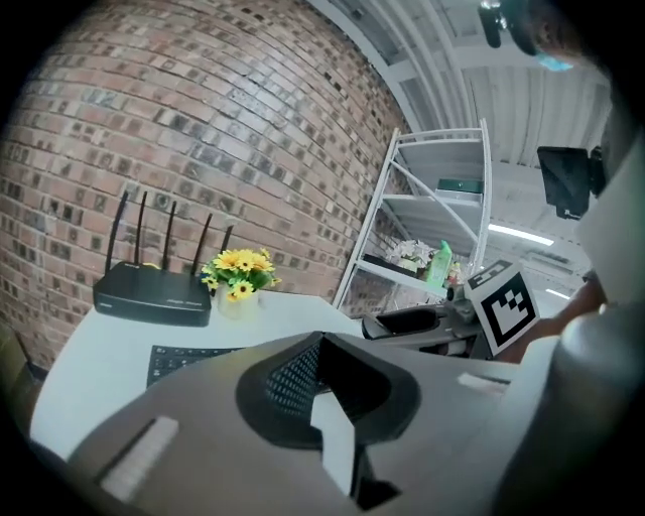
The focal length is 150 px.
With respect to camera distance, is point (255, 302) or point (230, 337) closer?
point (230, 337)

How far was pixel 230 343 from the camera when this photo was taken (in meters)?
0.26

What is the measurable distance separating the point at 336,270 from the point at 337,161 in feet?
1.86

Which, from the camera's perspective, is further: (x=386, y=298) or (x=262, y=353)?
(x=386, y=298)

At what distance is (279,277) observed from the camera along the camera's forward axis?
2.078ft

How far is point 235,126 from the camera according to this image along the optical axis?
14.40 inches

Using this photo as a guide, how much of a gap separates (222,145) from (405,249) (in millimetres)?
866

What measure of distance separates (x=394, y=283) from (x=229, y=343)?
156.4cm

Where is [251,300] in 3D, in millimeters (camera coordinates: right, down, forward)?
(-178, 109, 358)

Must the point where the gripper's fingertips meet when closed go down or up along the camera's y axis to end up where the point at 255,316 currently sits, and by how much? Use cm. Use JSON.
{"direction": "down", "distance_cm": 11.3}

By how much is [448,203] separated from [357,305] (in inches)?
35.02

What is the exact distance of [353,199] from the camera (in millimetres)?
787

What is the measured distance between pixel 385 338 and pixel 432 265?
678mm

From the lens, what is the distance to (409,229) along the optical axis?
46.14 inches

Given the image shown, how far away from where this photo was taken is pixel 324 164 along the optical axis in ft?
2.03

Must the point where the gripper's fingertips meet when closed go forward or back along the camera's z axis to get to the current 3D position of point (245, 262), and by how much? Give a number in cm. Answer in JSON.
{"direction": "forward", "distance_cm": 21.2}

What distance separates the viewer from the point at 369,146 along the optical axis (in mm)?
762

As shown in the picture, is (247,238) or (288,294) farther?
(288,294)

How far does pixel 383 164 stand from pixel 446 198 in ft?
1.56

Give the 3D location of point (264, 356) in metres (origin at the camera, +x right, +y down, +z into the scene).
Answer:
(-0.028, 0.049, 0.065)

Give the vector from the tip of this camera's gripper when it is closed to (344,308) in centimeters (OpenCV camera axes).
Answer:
(14.5, 29.8, 89.8)

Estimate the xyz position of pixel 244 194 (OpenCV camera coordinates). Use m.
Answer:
(-0.261, -0.216, 0.460)

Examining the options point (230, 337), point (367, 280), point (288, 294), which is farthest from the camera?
point (367, 280)

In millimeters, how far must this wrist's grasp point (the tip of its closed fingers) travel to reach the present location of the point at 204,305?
298

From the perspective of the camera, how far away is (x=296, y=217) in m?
0.61

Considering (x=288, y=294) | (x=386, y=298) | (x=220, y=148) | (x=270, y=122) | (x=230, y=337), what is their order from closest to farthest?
1. (x=230, y=337)
2. (x=220, y=148)
3. (x=270, y=122)
4. (x=288, y=294)
5. (x=386, y=298)

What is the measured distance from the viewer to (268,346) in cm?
7.9
